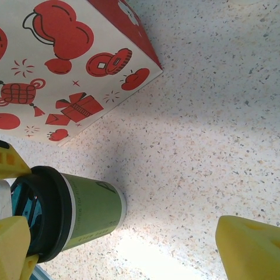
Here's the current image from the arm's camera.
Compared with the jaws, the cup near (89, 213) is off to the left.
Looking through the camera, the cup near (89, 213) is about 22 centimetres away.
